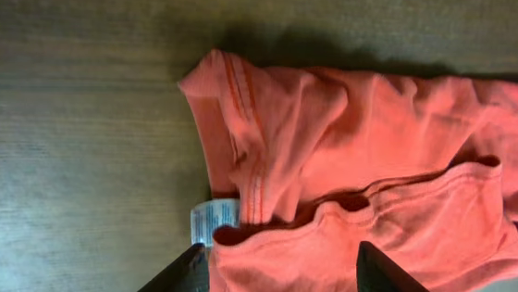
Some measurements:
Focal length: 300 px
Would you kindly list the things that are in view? In view are a reddish cloth with a small whitish tag, a brown wooden surface and two dark gripper fingertips.
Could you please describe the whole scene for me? A crumpled piece of coral-red fabric lies on a dark wooden surface, with folds running across it and a small pale tag near its left edge. Two dark shapes, probably the gripper's fingers, reach in from the bottom of the view.
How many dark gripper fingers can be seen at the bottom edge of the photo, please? Two gripper fingers
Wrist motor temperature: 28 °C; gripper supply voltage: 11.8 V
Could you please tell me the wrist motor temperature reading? The wrist motor temperature reads 28 °C.
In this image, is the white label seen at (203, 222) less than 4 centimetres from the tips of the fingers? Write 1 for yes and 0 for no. 0
